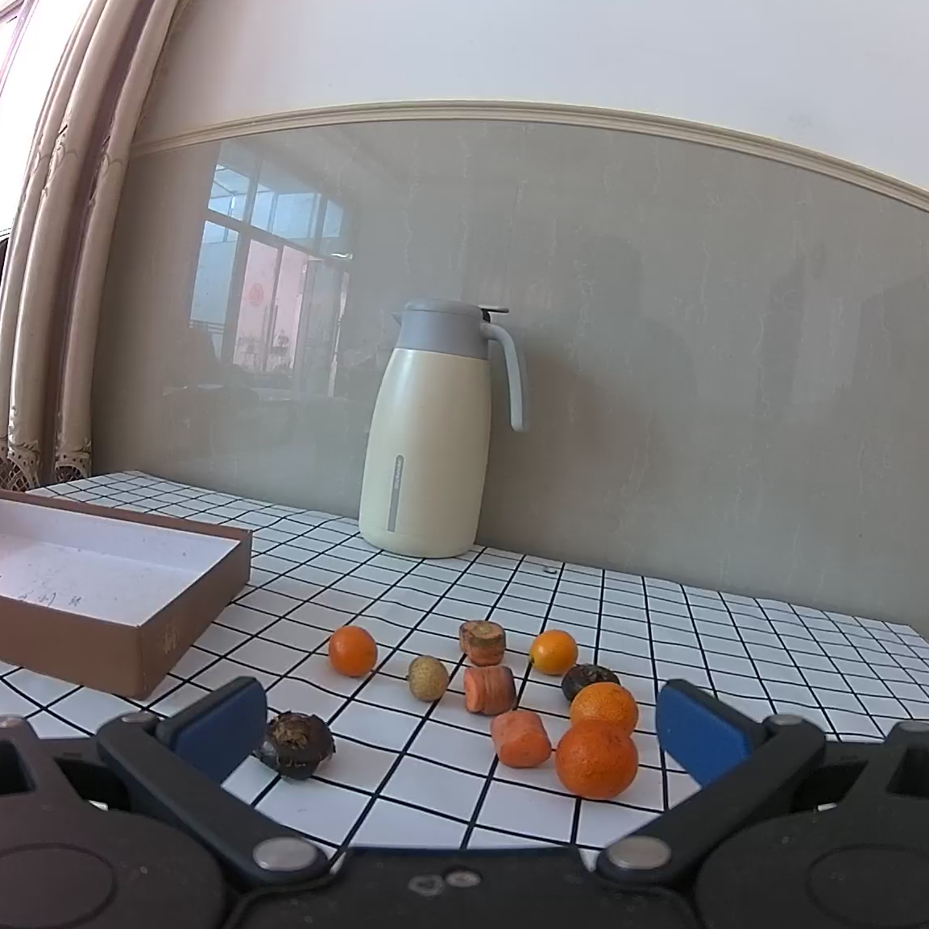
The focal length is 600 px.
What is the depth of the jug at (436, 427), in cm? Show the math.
Actual span ≈ 13.2 cm
Opposite edges: (372, 413), (490, 439)
Apparent span = √((490 - 372)² + (439 - 413)²) = 121 px
Depth = focal length · actual span / apparent span = 600 · 13.2 / 121 = 65.5 cm
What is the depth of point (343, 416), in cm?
76.5
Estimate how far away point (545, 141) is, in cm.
63.4
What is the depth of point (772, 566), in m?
0.67
